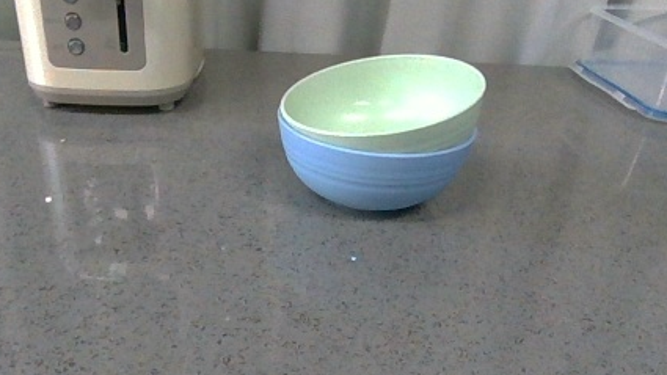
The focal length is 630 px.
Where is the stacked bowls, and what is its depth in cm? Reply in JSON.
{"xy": [382, 137], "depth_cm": 37.0}
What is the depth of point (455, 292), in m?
0.35
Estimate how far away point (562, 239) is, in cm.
41.2
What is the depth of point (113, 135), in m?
0.53
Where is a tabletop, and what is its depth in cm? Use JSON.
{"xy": [239, 339], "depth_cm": 30.9}
